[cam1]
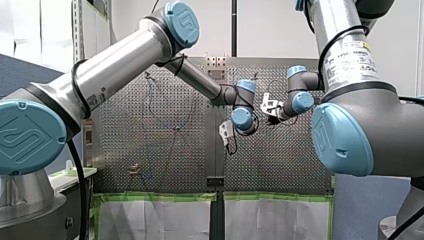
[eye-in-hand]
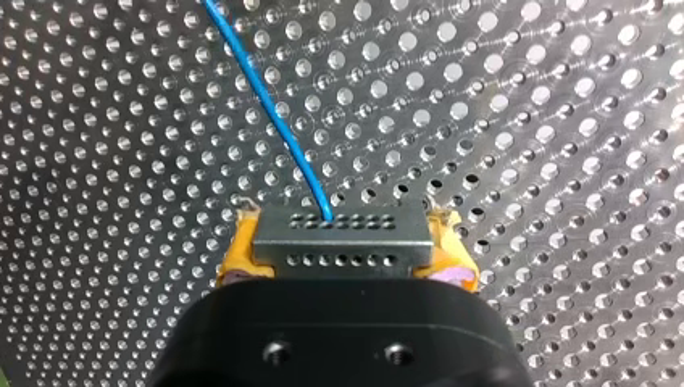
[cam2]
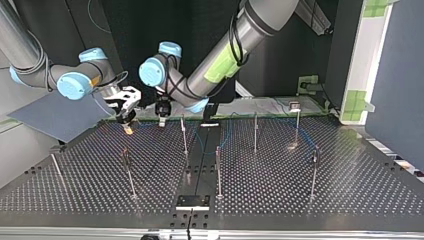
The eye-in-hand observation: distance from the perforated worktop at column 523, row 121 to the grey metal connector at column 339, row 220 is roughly 169 mm
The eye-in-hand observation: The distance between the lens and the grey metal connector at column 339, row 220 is 117 mm.
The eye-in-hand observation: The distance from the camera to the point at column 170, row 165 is 324 mm.
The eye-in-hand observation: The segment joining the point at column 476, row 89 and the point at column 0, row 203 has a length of 374 mm.
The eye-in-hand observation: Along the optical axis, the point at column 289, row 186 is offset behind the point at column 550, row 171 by 45 mm.
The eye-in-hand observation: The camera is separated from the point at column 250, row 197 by 315 mm.
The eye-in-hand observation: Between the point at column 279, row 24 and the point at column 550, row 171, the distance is 166 mm.
